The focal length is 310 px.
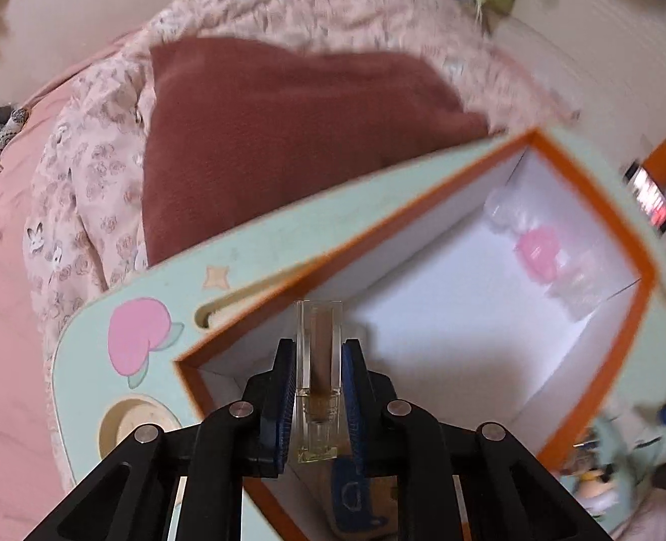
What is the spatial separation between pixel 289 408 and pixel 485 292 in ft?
0.489

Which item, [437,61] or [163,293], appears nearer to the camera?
[163,293]

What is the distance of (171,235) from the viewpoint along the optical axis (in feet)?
0.698

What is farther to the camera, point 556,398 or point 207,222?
point 207,222

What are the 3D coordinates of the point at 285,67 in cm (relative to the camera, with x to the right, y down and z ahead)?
(-3.8, -17.3, 22.2)

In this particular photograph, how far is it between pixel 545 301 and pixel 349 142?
178mm

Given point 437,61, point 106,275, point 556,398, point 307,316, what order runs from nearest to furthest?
1. point 307,316
2. point 556,398
3. point 106,275
4. point 437,61

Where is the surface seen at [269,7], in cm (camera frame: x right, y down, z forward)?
(-13.7, -61.8, 52.3)

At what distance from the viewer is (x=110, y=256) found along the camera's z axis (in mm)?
330

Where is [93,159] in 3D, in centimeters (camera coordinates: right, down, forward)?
(-37.7, -17.9, 36.1)

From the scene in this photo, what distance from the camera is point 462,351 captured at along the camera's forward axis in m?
0.168

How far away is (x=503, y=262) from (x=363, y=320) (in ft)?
0.346

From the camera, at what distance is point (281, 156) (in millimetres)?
202

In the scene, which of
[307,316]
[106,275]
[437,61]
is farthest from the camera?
[437,61]

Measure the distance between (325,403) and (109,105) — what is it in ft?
2.023

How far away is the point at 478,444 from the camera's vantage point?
0.063 m

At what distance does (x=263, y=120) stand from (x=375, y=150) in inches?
3.34

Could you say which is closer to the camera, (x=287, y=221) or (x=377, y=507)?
(x=377, y=507)

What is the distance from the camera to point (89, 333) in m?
0.180

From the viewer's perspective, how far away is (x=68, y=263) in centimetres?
31.0

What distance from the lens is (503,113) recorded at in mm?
418

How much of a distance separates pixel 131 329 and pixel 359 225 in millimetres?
174

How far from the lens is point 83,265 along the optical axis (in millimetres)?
317
